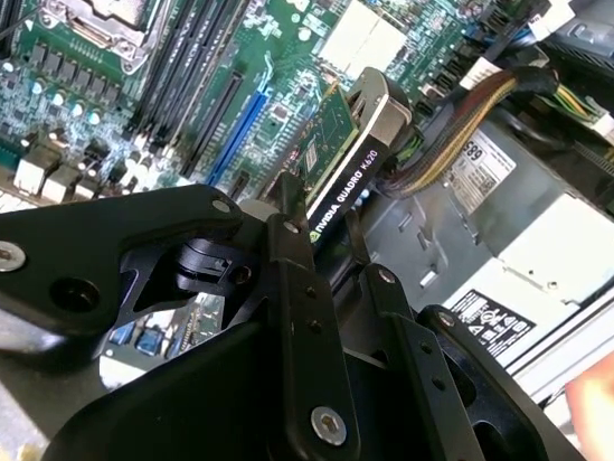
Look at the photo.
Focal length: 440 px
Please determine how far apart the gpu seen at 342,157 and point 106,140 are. around 261 mm
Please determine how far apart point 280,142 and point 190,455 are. around 295 mm
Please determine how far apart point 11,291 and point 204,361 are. around 30 mm
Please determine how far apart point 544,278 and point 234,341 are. around 204 mm
